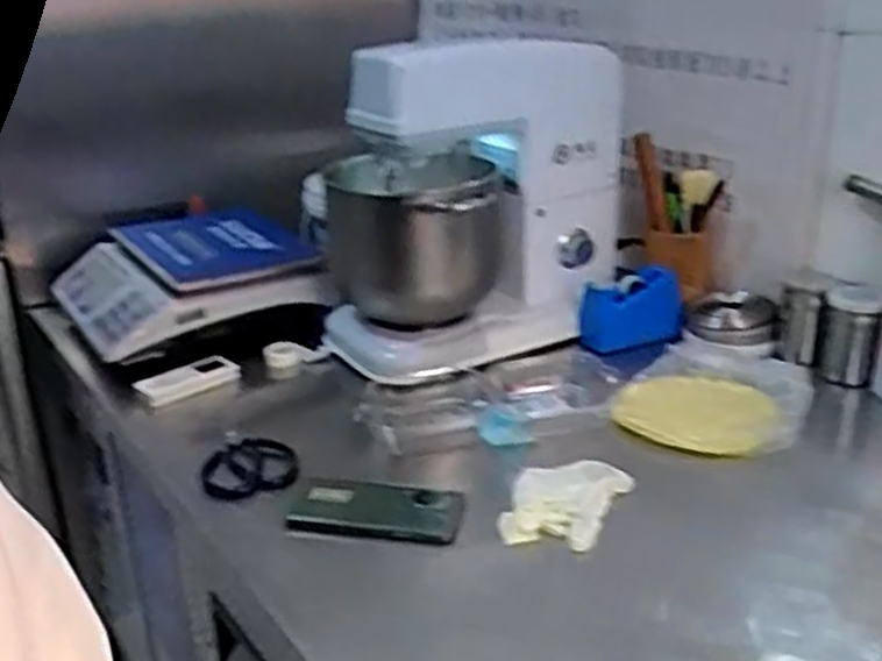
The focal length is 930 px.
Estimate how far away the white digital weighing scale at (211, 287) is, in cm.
134.3
